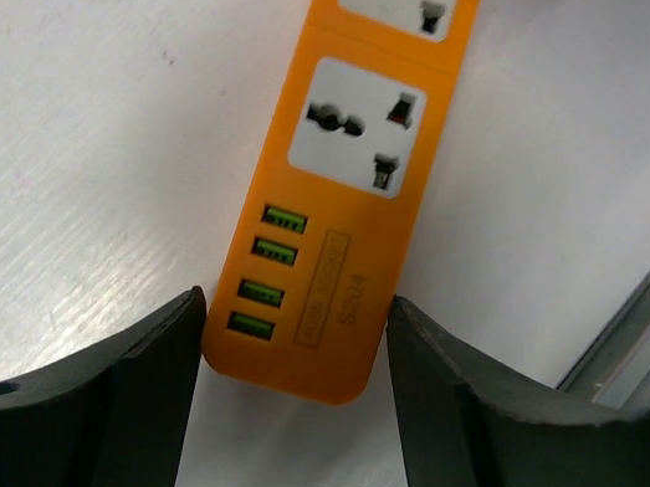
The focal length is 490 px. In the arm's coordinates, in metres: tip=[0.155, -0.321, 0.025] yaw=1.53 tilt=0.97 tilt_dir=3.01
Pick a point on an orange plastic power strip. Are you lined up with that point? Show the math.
Orange plastic power strip: pixel (305, 293)
Spot straight below the gripper: (295, 304)
Error right in the picture ≈ 0.001 m
Error up in the picture ≈ 0.003 m
Picture right, in the arm's axes = (cos(yaw), sin(yaw)) = (cos(1.53), sin(1.53)) = (0.041, 0.999)
Picture up, in the arm's axes = (-sin(yaw), cos(yaw)) = (-0.999, 0.041)
Move = error right * picture right + error up * picture up = 0.001 * (0.041, 0.999) + 0.003 * (-0.999, 0.041) = (-0.003, 0.001) m
Target = tip + move = (0.155, -0.321) + (-0.003, 0.001) = (0.152, -0.320) m
Length of the move = sqrt((-0.003)^2 + 0.001^2) = 0.003 m
Lined up (within 0.02 m)? 0.003 < 0.02, so yes
